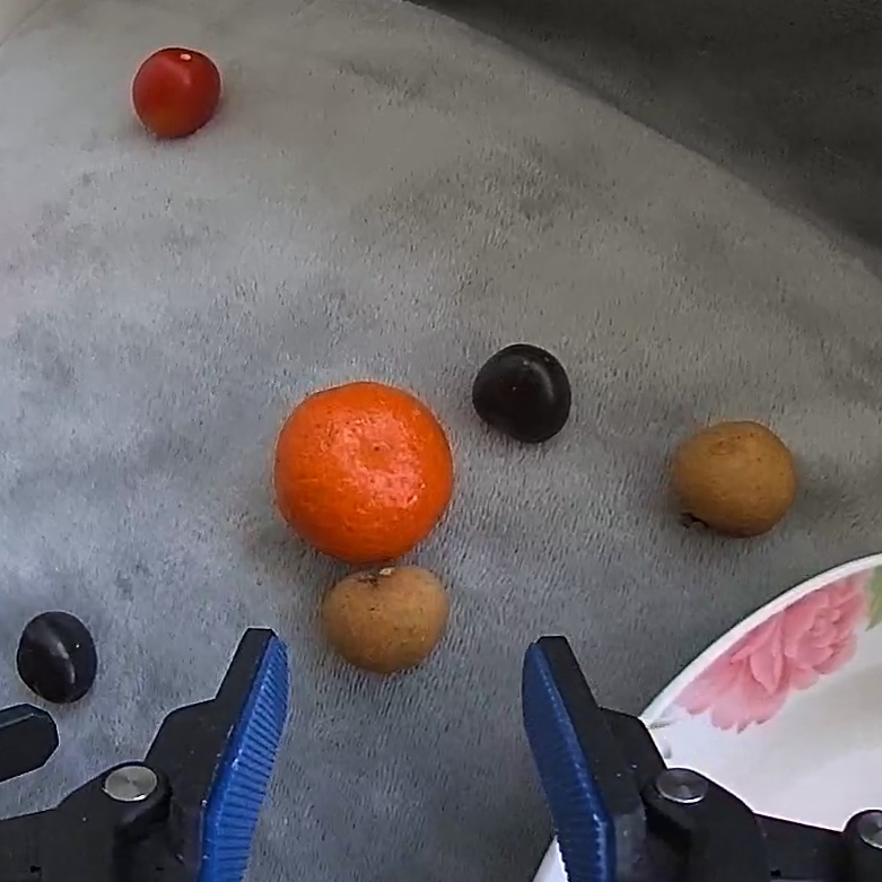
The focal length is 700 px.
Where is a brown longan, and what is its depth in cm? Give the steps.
Pixel: (383, 618)
Endpoints: (322, 631), (448, 611)
Size in pixels = √((448 − 322)² + (631 − 611)²) = 128 px
Actual size ≈ 2.9 cm
Distance from the camera = focal length × actual size ÷ size in pixels = 700 × 2.9 ÷ 128 = 15.9 cm
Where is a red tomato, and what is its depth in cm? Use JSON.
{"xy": [175, 89], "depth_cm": 20.1}
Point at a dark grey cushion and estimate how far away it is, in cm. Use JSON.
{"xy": [789, 45], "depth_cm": 14.8}
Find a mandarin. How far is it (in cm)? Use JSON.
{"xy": [363, 469], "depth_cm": 14.5}
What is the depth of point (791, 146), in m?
0.182
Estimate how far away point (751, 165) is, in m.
0.191
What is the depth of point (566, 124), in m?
0.189
